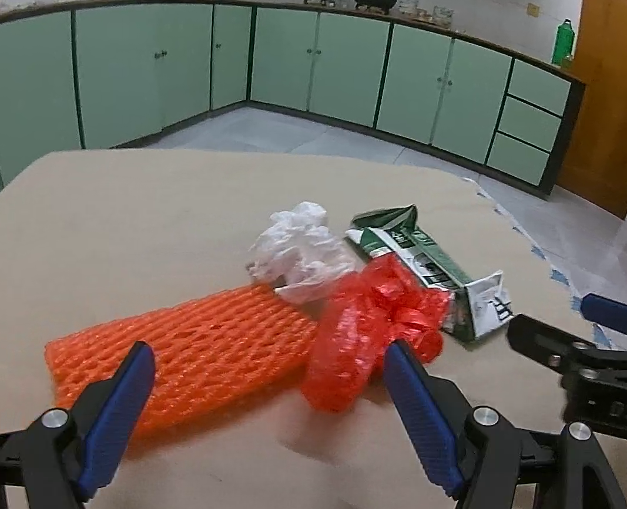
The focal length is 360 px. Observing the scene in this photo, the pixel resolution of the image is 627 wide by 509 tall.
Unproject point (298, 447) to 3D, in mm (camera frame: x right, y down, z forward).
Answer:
(-5, 88, 148)

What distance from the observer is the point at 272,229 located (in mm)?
214

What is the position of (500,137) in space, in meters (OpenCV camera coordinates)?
(1.101, -0.658, 1.805)

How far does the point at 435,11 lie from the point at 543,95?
0.781m

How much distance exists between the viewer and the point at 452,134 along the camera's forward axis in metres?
1.928

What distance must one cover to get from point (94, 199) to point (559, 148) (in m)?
2.212

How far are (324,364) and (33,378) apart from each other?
0.151m

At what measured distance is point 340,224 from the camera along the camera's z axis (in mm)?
301

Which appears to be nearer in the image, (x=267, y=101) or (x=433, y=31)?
(x=433, y=31)

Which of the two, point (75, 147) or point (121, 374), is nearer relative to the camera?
point (121, 374)

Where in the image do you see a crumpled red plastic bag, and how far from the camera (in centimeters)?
(358,341), 14.9 centimeters

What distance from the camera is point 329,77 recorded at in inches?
80.93

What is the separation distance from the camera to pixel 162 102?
64.52 inches

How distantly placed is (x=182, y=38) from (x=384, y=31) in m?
1.128

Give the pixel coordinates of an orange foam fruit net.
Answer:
[181,353]

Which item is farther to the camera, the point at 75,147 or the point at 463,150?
the point at 463,150

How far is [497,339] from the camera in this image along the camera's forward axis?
22.0 centimetres

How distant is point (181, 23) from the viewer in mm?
1495

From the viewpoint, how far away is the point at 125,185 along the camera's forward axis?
0.307 m
